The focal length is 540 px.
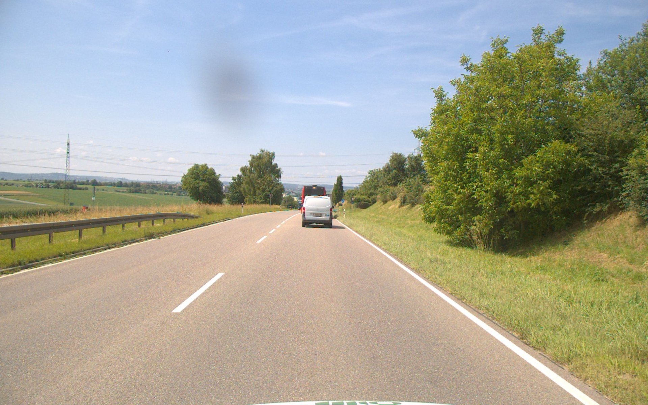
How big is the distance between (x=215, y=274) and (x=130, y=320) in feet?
14.6

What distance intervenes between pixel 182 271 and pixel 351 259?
477cm

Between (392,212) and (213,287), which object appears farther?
(392,212)

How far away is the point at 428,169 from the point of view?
826 inches

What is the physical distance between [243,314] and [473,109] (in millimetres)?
13343

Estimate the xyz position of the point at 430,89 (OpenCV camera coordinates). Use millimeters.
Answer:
(3925, -4049, 21053)

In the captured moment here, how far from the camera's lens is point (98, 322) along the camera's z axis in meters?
6.86

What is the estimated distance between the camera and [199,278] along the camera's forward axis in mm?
10499

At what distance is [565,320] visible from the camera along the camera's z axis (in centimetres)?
637

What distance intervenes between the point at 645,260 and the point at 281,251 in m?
9.63

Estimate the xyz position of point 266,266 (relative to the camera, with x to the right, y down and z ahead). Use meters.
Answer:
(-1.46, 1.50, 12.71)

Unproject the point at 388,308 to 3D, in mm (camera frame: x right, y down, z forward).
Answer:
(851, 1493, 7818)

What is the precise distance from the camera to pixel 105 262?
1312 centimetres

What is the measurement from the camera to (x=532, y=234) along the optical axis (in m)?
19.2

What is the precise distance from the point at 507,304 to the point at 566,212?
12934 mm

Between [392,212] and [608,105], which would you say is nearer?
[608,105]

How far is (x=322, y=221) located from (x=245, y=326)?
2574cm

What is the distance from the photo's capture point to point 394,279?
10825 mm

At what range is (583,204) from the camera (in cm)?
1896

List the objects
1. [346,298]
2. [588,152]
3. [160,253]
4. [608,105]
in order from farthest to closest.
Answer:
1. [608,105]
2. [588,152]
3. [160,253]
4. [346,298]

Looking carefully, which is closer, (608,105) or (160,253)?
(160,253)

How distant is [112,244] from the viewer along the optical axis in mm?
16966

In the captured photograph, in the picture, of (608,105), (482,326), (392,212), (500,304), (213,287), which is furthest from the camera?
(392,212)
